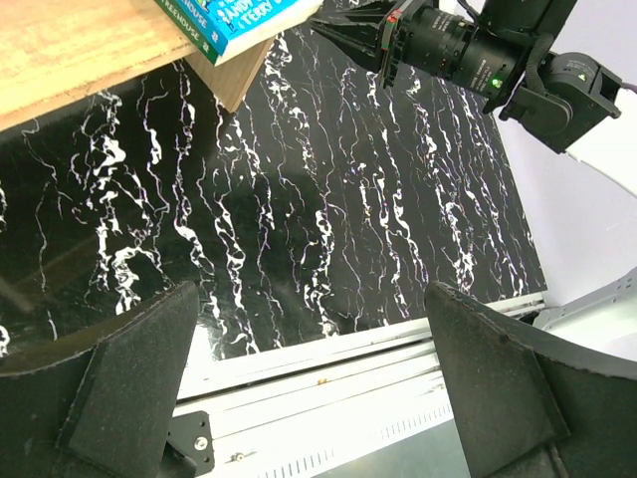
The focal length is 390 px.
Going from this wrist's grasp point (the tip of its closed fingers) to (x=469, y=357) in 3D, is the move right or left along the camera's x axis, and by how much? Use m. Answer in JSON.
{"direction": "right", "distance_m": 0.045}

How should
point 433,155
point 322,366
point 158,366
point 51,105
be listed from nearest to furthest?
point 158,366, point 51,105, point 322,366, point 433,155

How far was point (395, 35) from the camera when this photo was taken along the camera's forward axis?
36.2cm

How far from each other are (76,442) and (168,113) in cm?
55.9

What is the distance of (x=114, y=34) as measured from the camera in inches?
12.69

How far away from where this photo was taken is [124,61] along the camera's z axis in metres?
0.32

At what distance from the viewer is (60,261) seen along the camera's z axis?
44.3 centimetres

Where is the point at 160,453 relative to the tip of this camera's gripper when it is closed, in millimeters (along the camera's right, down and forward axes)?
(-46, 45, -33)

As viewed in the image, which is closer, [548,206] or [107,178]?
[107,178]

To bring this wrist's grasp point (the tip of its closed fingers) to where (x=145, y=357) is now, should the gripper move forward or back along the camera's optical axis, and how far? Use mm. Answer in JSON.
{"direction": "back", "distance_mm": 44}

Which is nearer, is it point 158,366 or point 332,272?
point 158,366

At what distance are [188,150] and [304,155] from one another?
190 mm

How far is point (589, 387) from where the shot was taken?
0.06 m

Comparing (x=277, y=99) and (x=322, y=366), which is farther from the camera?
(x=277, y=99)

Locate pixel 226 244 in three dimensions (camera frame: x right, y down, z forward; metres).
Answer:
(-0.132, 0.003, 0.546)

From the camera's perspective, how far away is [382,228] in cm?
69.3

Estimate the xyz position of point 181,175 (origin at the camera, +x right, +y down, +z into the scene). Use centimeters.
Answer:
(-19.3, -9.3, 54.1)

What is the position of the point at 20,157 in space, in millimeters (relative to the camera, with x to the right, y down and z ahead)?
(-353, -100, 452)

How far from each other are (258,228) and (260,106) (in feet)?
0.70

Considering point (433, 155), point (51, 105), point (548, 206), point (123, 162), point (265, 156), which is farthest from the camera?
point (548, 206)

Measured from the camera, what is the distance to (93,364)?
8.0cm

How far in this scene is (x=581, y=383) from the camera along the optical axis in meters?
0.07

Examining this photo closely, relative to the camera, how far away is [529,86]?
0.34 m

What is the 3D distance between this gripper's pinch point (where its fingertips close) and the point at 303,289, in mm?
439

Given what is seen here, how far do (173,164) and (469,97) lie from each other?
29.17 inches

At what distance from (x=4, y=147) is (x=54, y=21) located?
22.5cm

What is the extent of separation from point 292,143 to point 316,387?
15.18 inches
